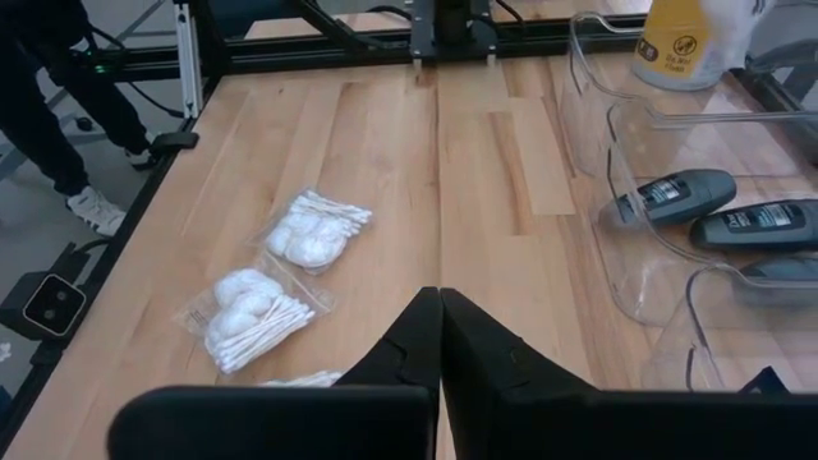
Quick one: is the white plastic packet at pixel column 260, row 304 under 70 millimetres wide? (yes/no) No.
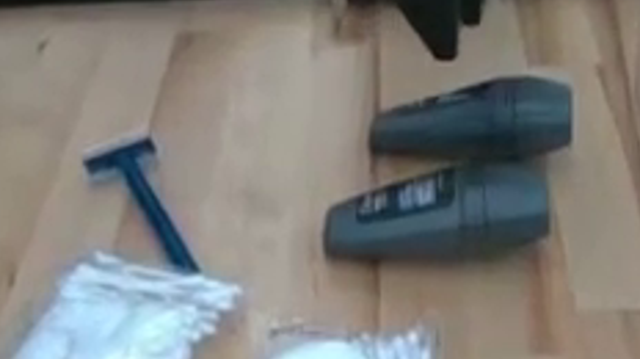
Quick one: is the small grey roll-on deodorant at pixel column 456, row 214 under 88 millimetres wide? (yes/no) Yes.
